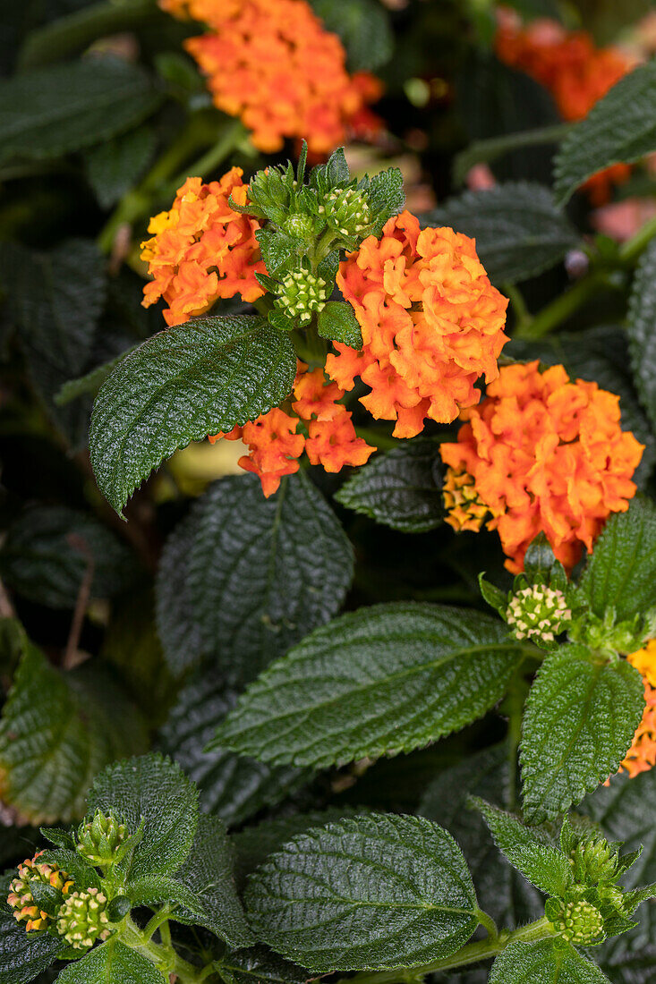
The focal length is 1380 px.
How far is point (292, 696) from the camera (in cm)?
26.5
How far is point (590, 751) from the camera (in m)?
0.241
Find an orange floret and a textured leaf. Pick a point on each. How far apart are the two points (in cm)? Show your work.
Orange floret: at (419, 324), depth ~ 23.6 cm
Textured leaf: at (375, 686), depth ~ 26.8 cm
Gap across the image ~ 6.7 cm
Depth gap = 26.8 - 23.6 = 3.2 cm
Total distance = sqrt(gap across the image**2 + depth gap**2) = sqrt(6.7**2 + 3.2**2) = 7.4 cm
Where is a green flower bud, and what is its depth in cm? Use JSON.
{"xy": [30, 888], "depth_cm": 22.1}
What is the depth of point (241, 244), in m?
0.244
